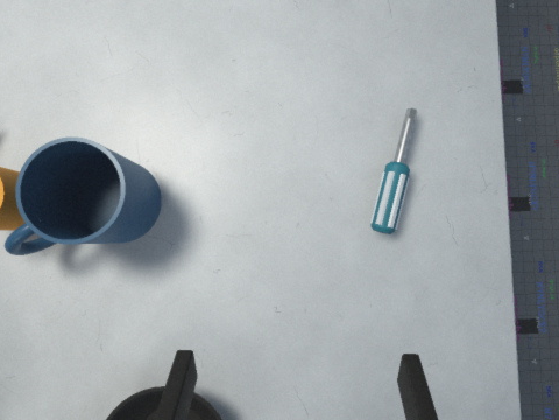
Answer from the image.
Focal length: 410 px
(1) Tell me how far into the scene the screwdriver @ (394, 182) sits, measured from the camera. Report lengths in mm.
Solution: Looks like 344 mm.
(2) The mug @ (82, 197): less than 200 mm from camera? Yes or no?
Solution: No.
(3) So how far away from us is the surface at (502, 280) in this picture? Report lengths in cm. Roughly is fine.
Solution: Somewhere near 36 cm.
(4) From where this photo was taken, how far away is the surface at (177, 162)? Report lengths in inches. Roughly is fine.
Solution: I'd say 14 in.
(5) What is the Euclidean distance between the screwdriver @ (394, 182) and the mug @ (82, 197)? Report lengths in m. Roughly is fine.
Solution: 0.27 m
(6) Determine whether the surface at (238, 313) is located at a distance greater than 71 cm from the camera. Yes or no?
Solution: No.
